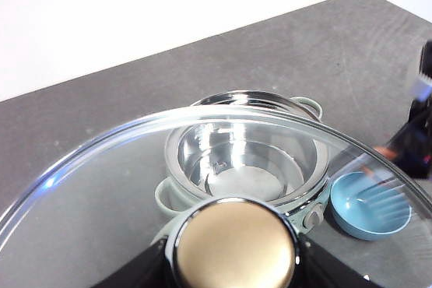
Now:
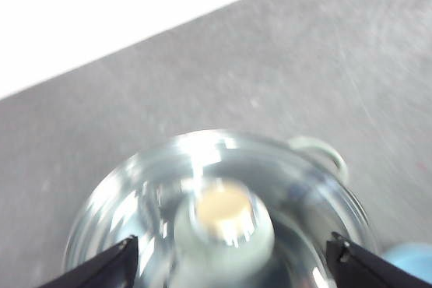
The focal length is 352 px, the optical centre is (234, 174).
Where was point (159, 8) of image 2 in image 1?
[213, 19]
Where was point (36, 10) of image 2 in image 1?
[133, 12]
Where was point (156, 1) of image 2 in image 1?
[212, 14]
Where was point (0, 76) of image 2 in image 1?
[102, 55]
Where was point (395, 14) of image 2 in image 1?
[390, 36]
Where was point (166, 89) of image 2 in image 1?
[214, 73]
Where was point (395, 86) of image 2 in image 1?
[378, 84]
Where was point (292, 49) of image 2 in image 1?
[307, 54]
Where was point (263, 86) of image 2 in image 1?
[282, 76]
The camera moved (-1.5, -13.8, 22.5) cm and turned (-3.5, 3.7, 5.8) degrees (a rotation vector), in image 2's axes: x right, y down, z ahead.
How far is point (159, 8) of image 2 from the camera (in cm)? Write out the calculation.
Match in image 1: (213, 19)
Lens distortion: small
With the camera's turn undone = (213, 19) rotated by (3.5, -3.7, -5.8) degrees = (172, -4)
Shift in x = 172 - 159 = 13 px
Pixels from centre = 172 - 234 = -62 px
Depth = (focal length * move right - pixels from centre * move ahead) / shift = (352 * (-1.5) - (-62) * 22.5) / 13 = (-528 - (-1395)) / 13 = 867 / 13 = 66.7 cm
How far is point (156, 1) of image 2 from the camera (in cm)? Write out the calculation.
Match in image 1: (212, 14)
Lens distortion: small
With the camera's turn undone = (212, 14) rotated by (3.5, -3.7, -5.8) degrees = (170, -10)
Shift in x = 170 - 156 = 14 px
Pixels from centre = 170 - 234 = -64 px
Depth = (focal length * move right - pixels from centre * move ahead) / shift = (352 * (-1.5) - (-64) * 22.5) / 14 = (-528 - (-1440)) / 14 = 912 / 14 = 65.1 cm
